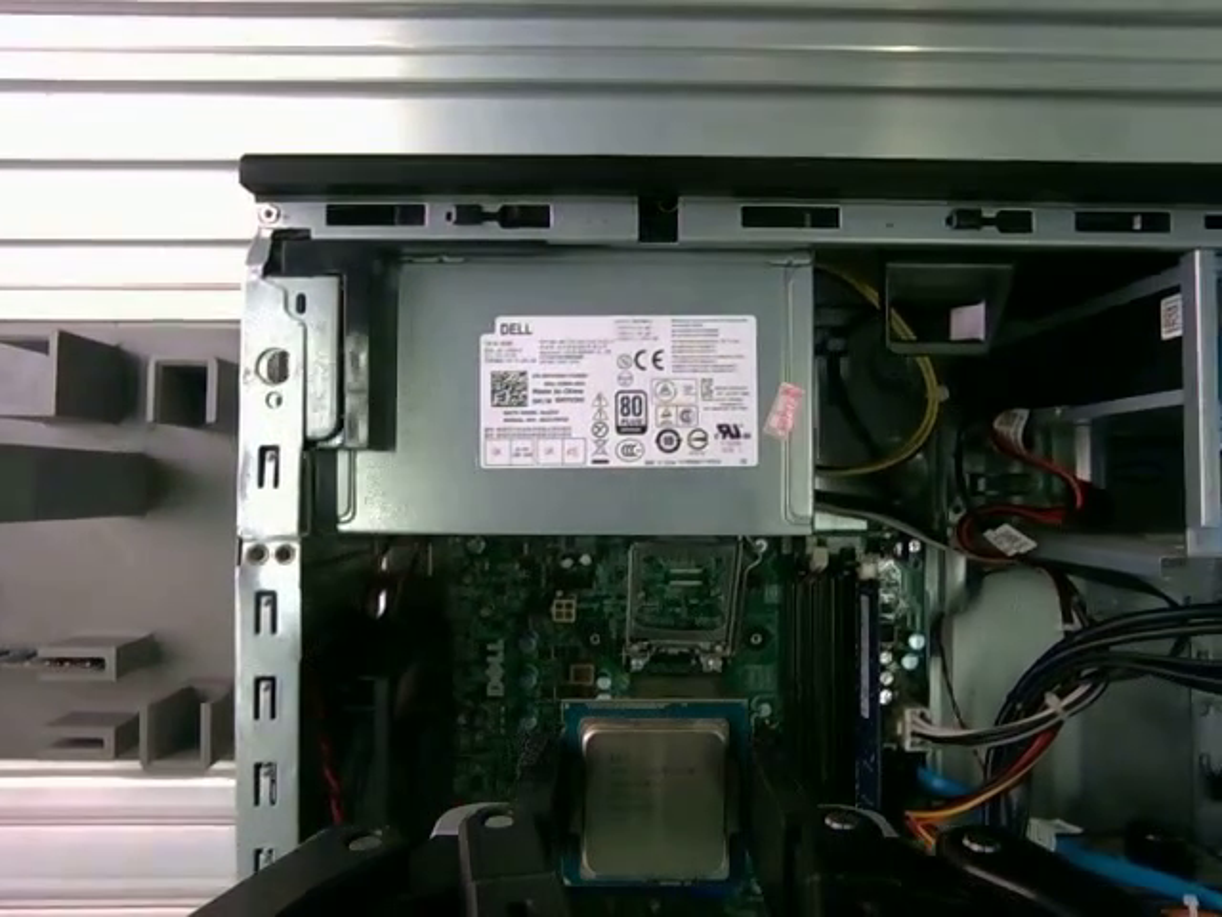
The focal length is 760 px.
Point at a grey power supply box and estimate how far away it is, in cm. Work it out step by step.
Location: (573, 419)
Edges: (575, 251), (575, 533)
Size in pixels = 533 − 251 = 282 px
Physical size ≈ 7.9 cm
Depth = focal length × physical size / size in pixels = 760 × 7.9 / 282 = 21.3 cm
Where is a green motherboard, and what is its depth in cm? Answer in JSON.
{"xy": [518, 648], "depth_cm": 35.0}
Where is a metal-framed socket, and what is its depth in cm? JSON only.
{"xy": [686, 591], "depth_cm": 35.2}
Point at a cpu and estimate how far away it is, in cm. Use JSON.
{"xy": [655, 795], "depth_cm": 14.8}
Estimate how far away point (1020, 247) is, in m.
0.206
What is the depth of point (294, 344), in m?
0.198
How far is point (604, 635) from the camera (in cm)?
35.1
